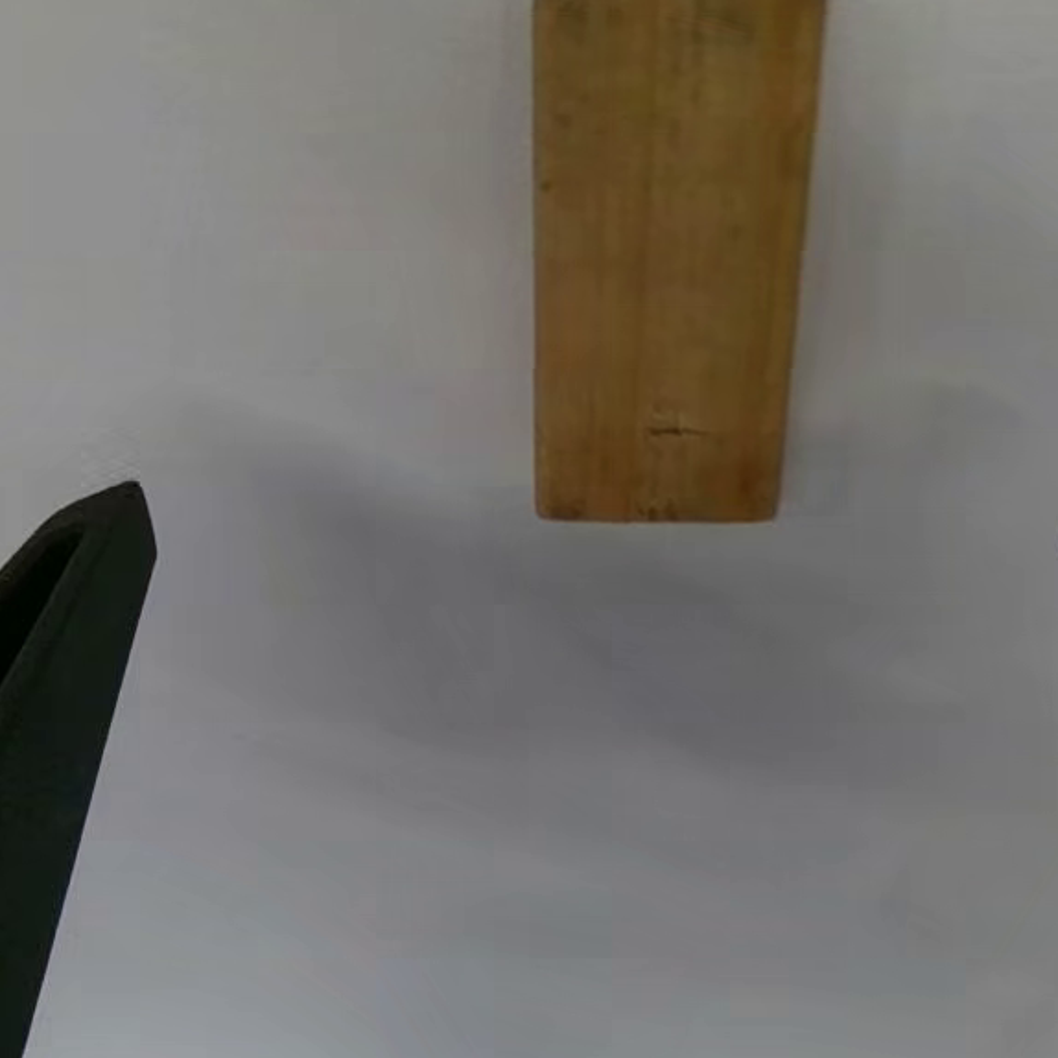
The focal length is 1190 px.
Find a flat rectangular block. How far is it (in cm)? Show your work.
Location: (675, 246)
Opposite edges: (533, 248), (804, 248)
Size in the image = 804 - 533 = 271 px
Actual size ~ 2.8 cm
Depth = focal length * actual size / size in the image = 1190 * 2.8 / 271 = 12.3 cm
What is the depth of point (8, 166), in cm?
17.2
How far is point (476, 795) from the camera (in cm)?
21.8
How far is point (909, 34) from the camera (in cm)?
16.0
